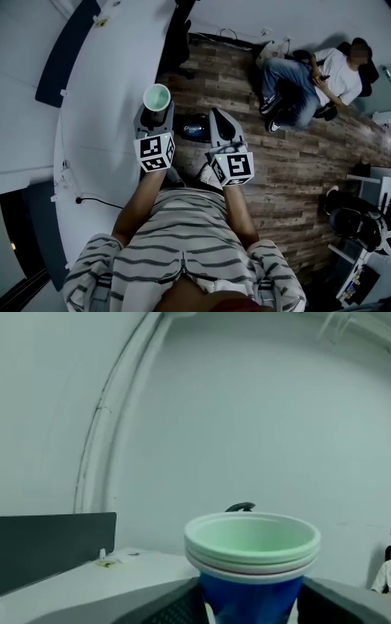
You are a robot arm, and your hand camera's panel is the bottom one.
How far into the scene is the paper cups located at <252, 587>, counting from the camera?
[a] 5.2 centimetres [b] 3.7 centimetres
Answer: [a]
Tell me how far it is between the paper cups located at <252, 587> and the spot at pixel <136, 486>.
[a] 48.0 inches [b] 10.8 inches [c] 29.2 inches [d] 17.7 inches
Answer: [a]
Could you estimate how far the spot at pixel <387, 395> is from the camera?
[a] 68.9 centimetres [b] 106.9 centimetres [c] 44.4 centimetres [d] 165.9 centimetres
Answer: [b]
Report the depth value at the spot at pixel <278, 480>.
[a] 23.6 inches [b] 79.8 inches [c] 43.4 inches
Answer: [c]
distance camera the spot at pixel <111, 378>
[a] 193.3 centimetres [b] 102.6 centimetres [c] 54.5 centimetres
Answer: [b]
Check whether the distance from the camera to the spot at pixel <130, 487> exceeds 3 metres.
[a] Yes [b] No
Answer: [b]
